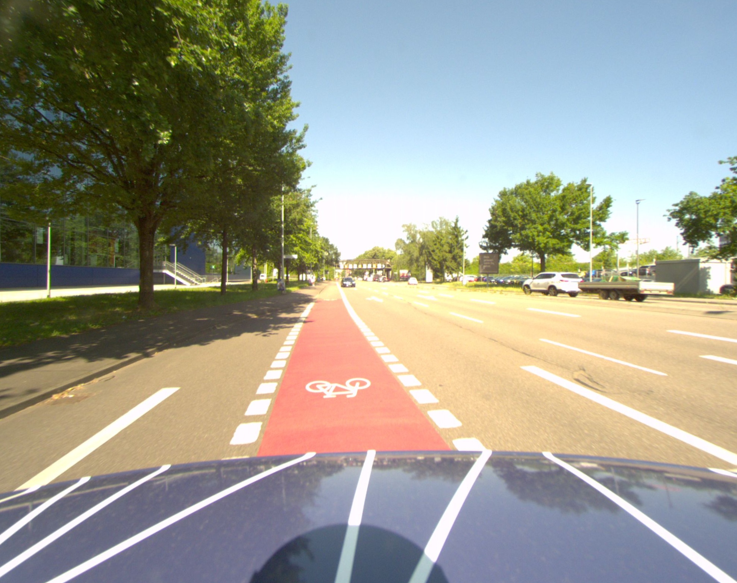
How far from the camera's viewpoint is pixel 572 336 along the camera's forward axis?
28.7 ft

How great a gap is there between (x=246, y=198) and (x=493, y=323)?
12.6 m

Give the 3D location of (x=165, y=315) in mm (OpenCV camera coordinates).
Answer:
(-8203, 936, 14013)

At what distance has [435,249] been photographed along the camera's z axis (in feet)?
247

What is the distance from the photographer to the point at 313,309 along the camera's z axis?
57.7ft

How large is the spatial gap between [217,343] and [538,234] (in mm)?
35695

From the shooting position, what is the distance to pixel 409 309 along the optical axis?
1632 centimetres

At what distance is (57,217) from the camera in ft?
52.1

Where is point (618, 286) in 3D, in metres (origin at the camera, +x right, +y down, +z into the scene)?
(14.10, -0.31, 19.09)

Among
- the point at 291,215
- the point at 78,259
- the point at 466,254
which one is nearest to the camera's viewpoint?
the point at 291,215

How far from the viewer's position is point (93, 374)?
19.8ft

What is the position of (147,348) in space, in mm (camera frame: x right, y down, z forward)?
(-5164, 1322, 8145)

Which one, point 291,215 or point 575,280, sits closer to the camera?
point 575,280

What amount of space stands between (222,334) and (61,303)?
11239 millimetres

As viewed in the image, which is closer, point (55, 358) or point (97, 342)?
point (55, 358)

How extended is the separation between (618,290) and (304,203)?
965 inches

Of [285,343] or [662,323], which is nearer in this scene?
[285,343]

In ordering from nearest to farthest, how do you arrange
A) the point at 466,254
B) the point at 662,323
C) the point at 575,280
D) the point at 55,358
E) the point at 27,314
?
the point at 55,358
the point at 662,323
the point at 27,314
the point at 575,280
the point at 466,254

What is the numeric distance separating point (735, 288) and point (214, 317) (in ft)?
99.0

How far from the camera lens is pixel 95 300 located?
18063 mm

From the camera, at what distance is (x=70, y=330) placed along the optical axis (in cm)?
1011

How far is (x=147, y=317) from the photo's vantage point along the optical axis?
13.4 meters

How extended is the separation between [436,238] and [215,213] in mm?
62389
